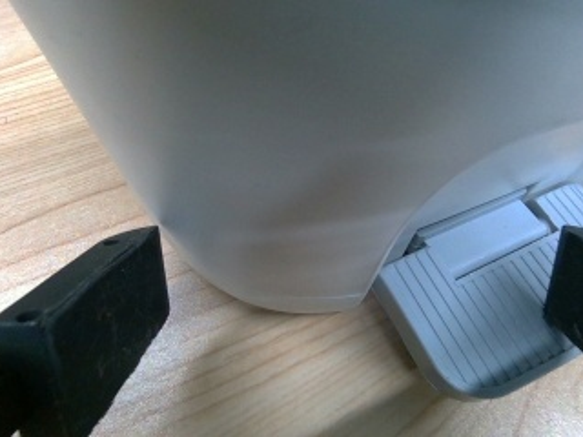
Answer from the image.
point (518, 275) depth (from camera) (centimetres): 8.8
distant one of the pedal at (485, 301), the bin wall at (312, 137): pedal
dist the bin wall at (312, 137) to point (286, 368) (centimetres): 7.7
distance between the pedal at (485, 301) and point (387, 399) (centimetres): 4.0
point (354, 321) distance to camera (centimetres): 11.6
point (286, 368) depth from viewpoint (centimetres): 10.9
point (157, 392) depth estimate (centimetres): 10.5
